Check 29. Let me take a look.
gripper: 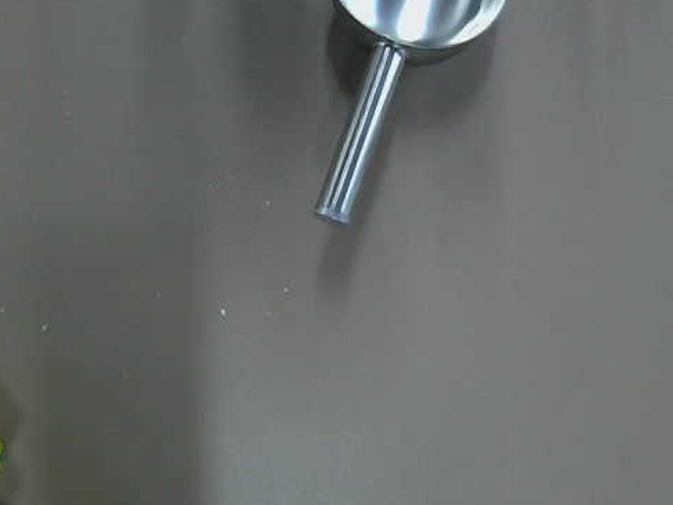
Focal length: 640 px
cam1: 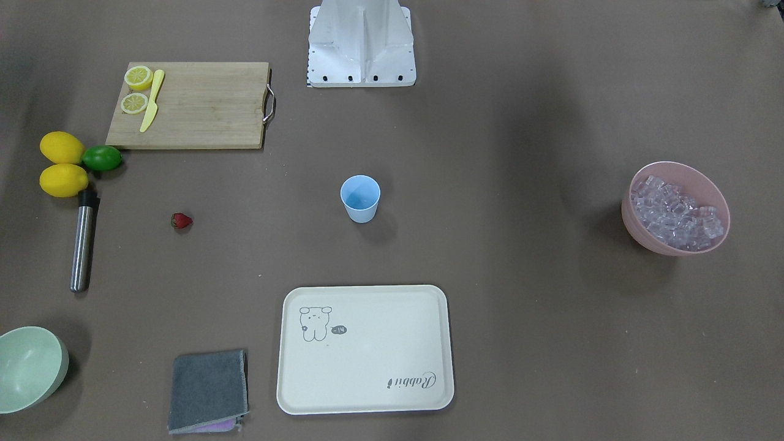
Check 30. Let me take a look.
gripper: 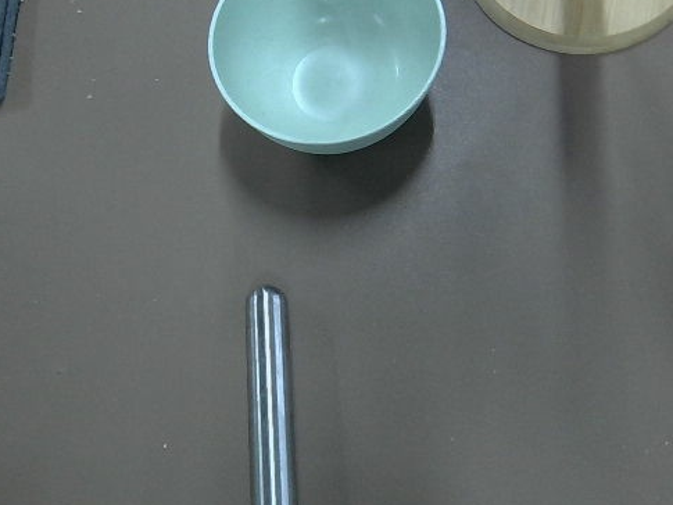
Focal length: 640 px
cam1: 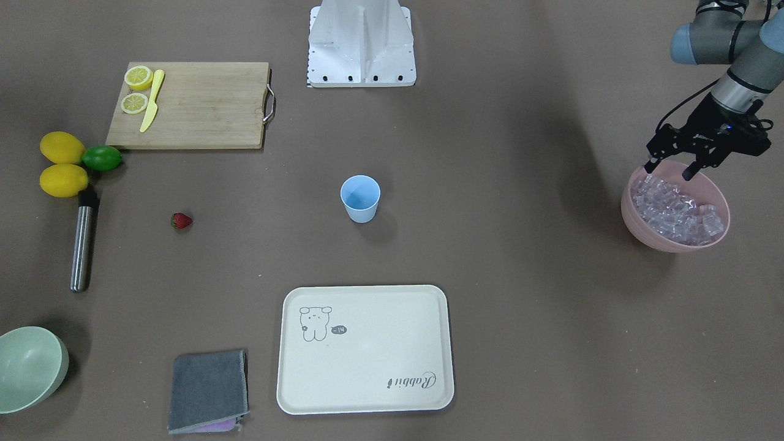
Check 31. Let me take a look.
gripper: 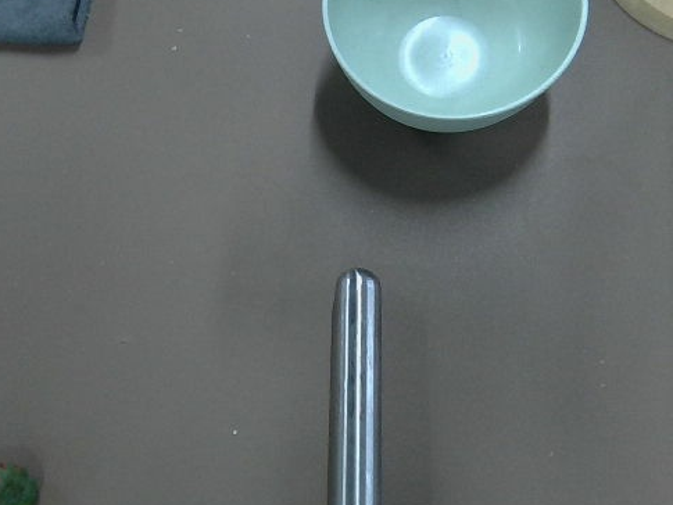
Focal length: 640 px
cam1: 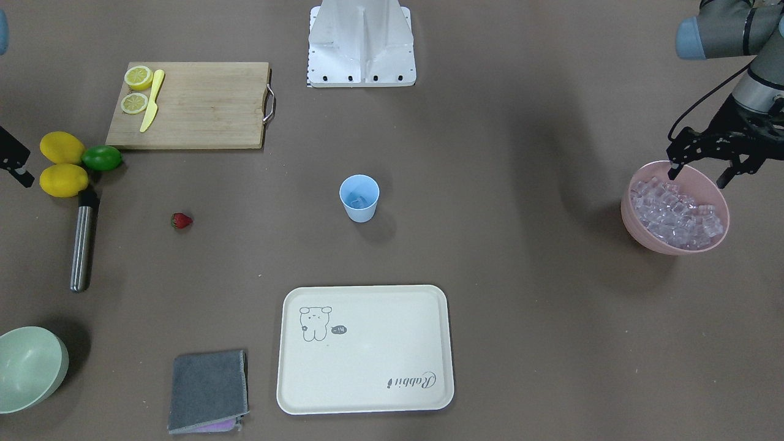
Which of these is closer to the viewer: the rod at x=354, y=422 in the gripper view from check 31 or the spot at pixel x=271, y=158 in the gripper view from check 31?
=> the rod at x=354, y=422 in the gripper view from check 31
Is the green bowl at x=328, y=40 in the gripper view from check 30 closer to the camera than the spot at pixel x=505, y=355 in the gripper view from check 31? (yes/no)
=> no
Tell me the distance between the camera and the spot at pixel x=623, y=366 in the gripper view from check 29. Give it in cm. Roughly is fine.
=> around 37 cm
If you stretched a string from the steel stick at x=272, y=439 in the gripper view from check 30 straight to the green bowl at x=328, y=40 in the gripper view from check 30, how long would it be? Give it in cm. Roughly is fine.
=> around 25 cm
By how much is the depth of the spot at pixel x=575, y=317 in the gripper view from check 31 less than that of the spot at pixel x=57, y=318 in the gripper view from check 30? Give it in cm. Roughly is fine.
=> 6 cm
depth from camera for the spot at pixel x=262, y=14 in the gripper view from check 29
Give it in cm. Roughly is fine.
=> around 36 cm
